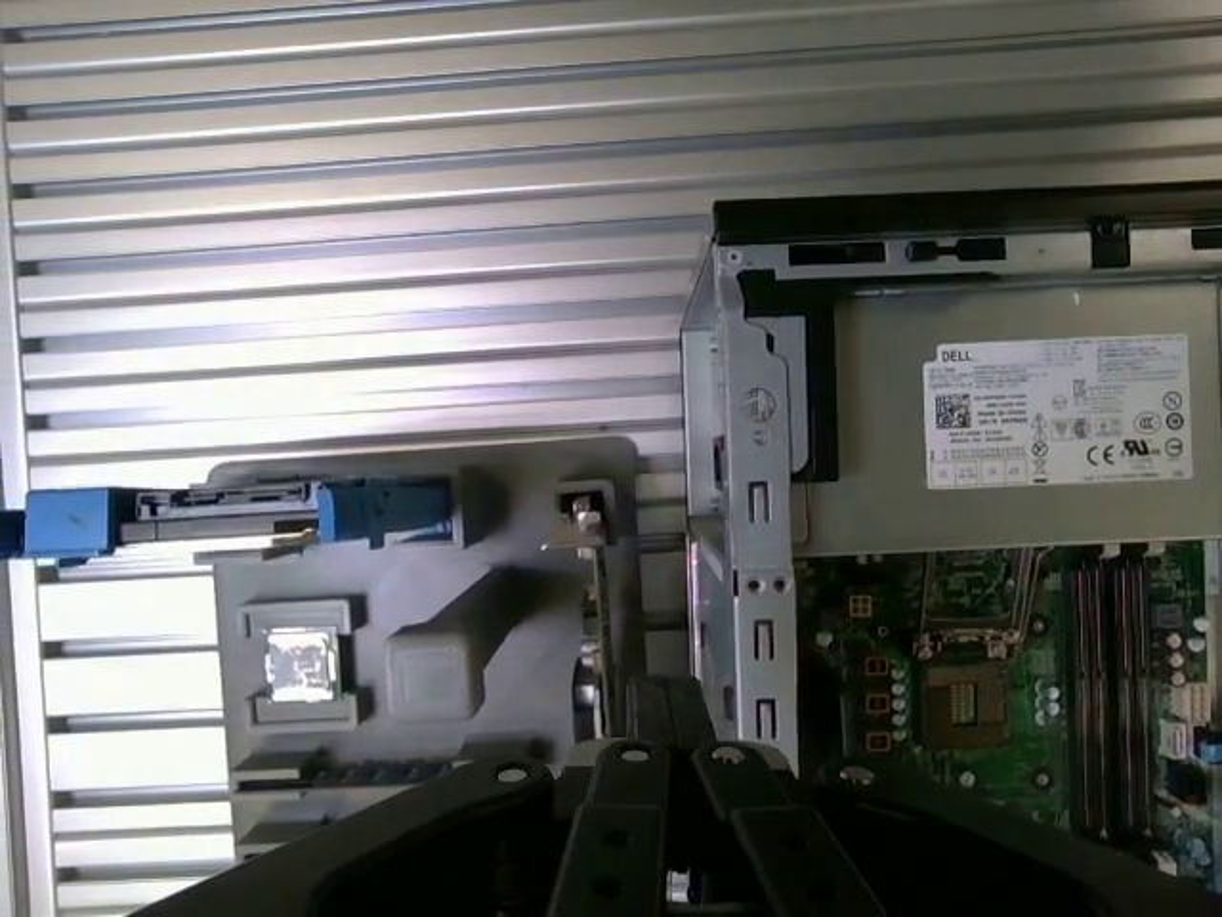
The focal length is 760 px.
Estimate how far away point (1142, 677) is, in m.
0.35
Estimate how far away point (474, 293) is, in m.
0.38
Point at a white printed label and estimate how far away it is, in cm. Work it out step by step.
Location: (1075, 409)
Opposite edges: (1054, 341), (1060, 482)
Size in pixels = sqrt((1060 - 1054)^2 + (482 - 341)^2) = 141 px
Physical size: about 4.1 cm
Distance from the camera = focal length * physical size / size in pixels = 760 * 4.1 / 141 = 22.1 cm
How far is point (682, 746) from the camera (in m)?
0.12
